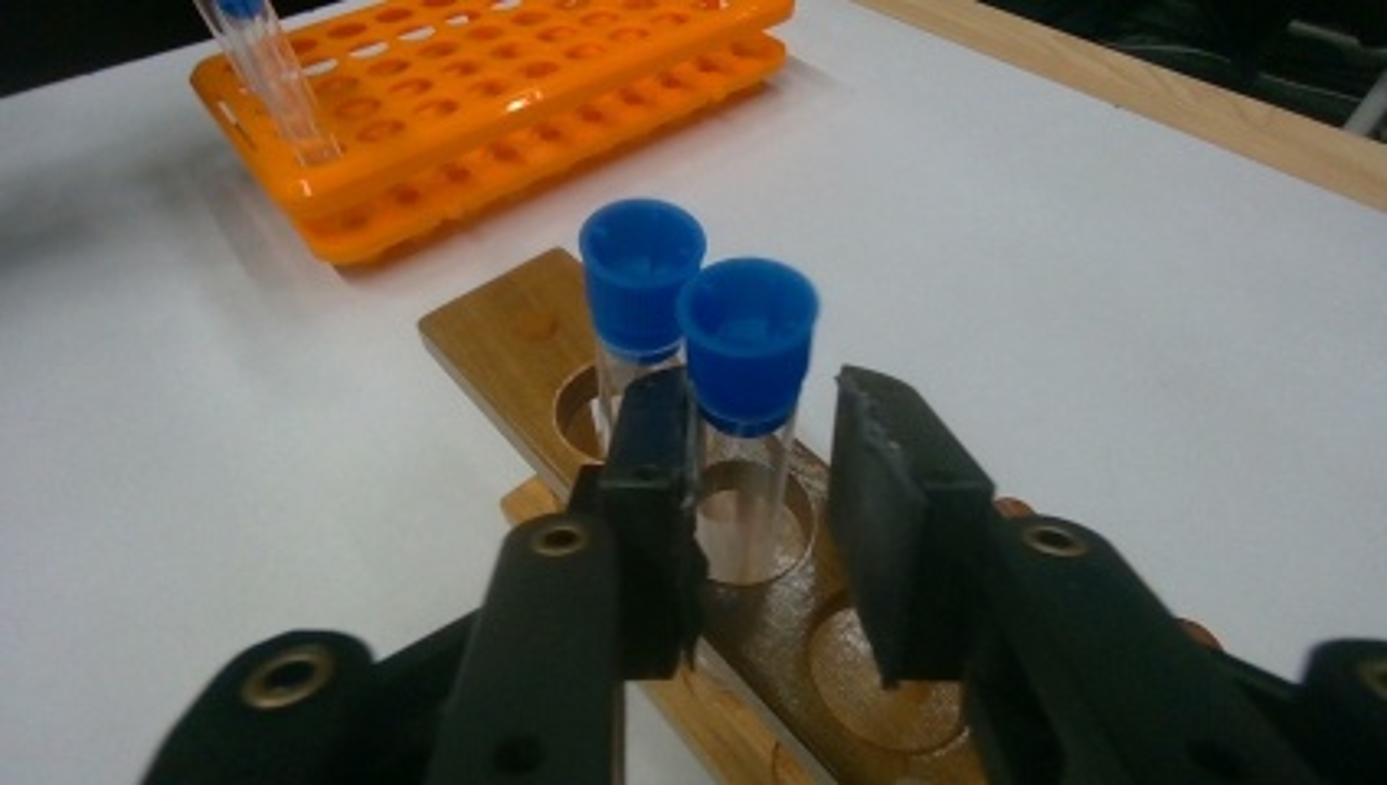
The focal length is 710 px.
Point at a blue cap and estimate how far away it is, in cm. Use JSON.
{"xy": [747, 302], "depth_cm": 7.6}
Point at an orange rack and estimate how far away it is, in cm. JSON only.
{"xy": [479, 93], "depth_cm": 28.3}
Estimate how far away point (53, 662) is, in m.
0.19
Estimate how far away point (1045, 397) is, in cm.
23.1
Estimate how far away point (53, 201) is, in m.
0.32
